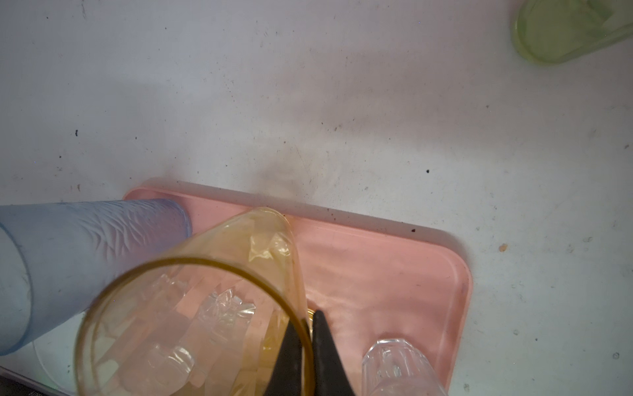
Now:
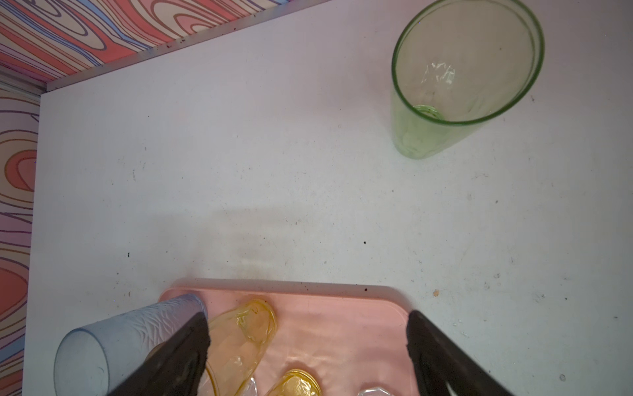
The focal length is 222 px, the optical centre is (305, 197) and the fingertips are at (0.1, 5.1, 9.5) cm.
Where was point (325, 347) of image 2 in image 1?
[345, 288]
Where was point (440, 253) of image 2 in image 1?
[525, 202]
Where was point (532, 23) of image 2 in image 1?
out of view
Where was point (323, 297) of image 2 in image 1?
[356, 230]
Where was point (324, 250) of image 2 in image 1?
[368, 172]
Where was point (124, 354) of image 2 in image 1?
[62, 261]
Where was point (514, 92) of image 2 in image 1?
out of view
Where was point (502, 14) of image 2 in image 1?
out of view
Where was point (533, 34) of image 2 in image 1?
out of view
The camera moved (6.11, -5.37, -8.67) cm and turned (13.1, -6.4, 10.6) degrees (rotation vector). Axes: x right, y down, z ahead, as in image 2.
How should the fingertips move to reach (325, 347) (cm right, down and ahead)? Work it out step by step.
In image 1: (345, 288)
Lens distortion: small
Without the rotation = (345, 288) rotated by (-13.1, 6.4, -10.6) degrees = (403, 345)
Shift in x = 403 - 325 = 78 px
Pixels from centre = 403 - 305 = 98 px
Depth = (focal length * move right - pixels from centre * move ahead) / shift = (222 * 6.11 - 98 * (-8.67)) / 78 = (1356.42 - (-849.66)) / 78 = 2206.08 / 78 = 28.3 cm
Right of the camera ≈ 2.6 cm
Down from the camera ≈ 17.8 cm
From the fingertips = (right, down, depth) - fingertips = (2.6, 17.8, 28.3) - (0.1, 5.1, 9.5) = (2.5, 12.7, 18.8) cm
Between the fingers? no
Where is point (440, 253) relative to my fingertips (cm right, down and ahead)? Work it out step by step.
In image 1: (525, 202)
Lens distortion: small
Without the rotation = (525, 202) rotated by (-13.1, 6.4, -10.6) degrees = (585, 208)
Shift in x = 585 - 440 = 145 px
Pixels from centre = 585 - 305 = 280 px
Depth = (focal length * move right - pixels from centre * move ahead) / shift = (222 * 6.11 - 280 * (-8.67)) / 145 = (1356.42 - (-2427.6)) / 145 = 3784.02 / 145 = 26.1 cm
Right of the camera ≈ 15.9 cm
Down from the camera ≈ 6.2 cm
From the fingertips = (right, down, depth) - fingertips = (15.9, 6.2, 26.1) - (0.1, 5.1, 9.5) = (15.8, 1.1, 16.6) cm
Between the fingers? no
